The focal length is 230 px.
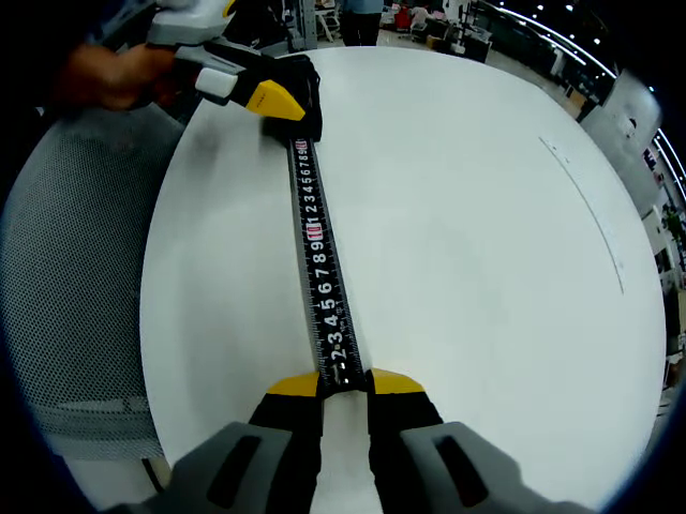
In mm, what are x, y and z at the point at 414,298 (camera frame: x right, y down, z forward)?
(44, 23, 145)

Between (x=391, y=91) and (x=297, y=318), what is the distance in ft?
1.071

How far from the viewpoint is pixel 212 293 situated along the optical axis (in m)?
0.146

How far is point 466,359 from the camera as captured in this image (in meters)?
0.129

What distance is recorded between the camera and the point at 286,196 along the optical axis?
0.582ft

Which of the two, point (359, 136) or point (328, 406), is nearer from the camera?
point (328, 406)

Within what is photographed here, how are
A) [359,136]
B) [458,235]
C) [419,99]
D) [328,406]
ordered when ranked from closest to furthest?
1. [328,406]
2. [458,235]
3. [359,136]
4. [419,99]

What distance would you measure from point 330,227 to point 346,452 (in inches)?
6.00

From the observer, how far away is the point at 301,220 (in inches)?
6.04

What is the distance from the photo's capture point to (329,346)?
115mm

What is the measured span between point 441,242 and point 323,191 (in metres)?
0.098

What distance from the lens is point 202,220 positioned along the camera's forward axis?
171 mm

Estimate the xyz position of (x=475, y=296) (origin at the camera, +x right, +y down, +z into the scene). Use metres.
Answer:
(0.093, 0.023, 0.145)

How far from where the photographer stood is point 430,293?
5.76 inches

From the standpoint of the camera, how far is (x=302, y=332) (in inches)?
5.40

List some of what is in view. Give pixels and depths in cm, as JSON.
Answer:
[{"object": "case", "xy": [310, 118], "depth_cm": 17.5}]

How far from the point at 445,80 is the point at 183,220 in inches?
18.88

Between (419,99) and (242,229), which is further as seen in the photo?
(419,99)
